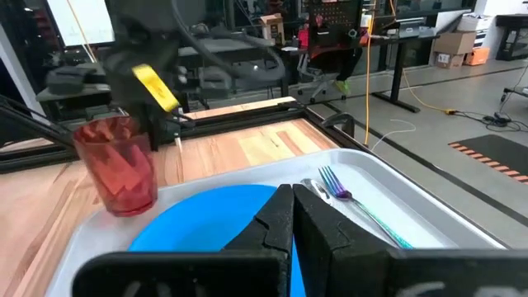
Counting items across the picture from one side, which side, left or right, should you count from for the cup at x=112, y=144 to be counted before the fork at x=338, y=190?
A. right
B. left

B

Suppose someone at the camera is told the cup at x=112, y=144 is rightward of the fork at x=338, y=190. Were they told the truth?
A. no
B. yes

A

Gust hitting the tray at x=422, y=219 on its centre-facing side: would it move left or right in the photo?
A. right
B. left

A

